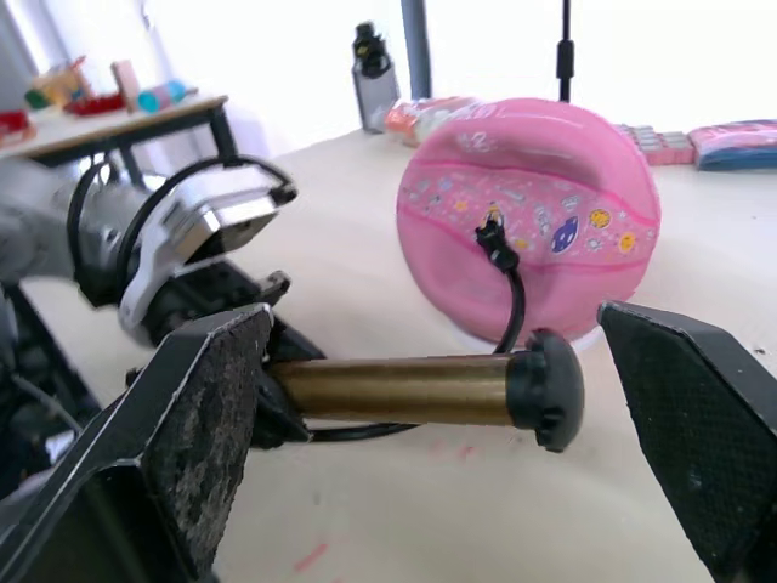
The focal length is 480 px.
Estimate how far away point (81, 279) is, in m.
0.267
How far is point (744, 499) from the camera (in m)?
0.062
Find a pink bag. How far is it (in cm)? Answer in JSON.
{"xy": [567, 181], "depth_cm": 29.0}
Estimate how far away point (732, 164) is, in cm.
55.3
